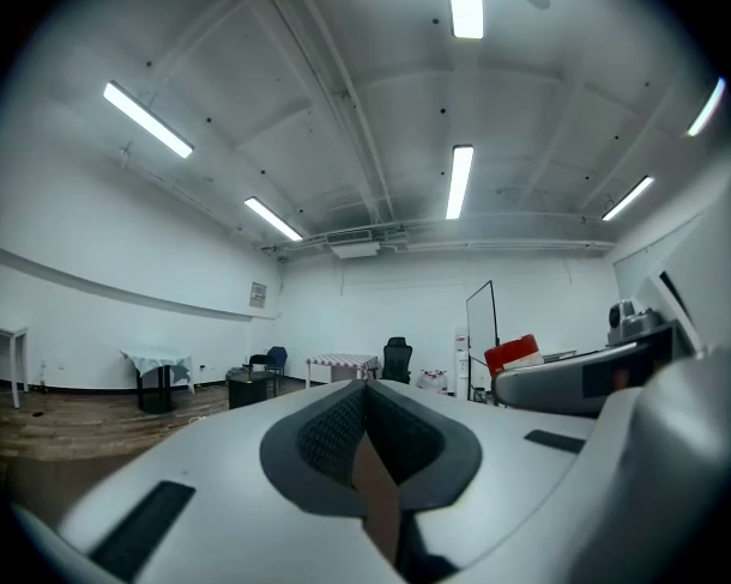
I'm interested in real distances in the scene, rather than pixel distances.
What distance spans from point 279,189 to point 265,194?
0.932 feet

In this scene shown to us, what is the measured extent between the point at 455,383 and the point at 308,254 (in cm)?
473.7

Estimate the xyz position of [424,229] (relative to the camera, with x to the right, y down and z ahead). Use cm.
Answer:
(135.6, -143.4, 390.1)

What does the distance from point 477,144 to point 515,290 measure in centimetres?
298.1

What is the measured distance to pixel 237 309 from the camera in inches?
140.27

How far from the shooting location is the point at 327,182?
111.83 inches

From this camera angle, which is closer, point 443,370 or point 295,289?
point 443,370

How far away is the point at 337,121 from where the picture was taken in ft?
5.56

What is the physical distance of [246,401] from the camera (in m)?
2.11

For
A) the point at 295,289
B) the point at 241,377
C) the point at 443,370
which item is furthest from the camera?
the point at 295,289

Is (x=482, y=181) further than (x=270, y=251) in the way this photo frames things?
No

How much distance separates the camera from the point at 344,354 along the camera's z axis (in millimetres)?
3870

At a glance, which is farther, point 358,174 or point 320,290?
point 320,290

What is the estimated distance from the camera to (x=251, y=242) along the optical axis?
12.943 ft

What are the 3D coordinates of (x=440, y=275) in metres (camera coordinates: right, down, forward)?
(1.648, -0.353, 3.818)

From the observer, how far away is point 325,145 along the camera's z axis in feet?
7.03

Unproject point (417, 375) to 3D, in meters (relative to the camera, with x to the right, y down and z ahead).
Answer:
(1.077, 1.724, 3.494)

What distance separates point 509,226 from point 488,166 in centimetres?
180.5

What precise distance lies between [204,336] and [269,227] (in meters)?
2.73

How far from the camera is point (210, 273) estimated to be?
2962mm

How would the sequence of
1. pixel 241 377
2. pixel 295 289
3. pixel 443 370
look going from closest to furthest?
pixel 241 377 → pixel 443 370 → pixel 295 289

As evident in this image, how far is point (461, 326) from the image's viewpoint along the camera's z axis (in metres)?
3.44

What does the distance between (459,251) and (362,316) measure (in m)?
2.66
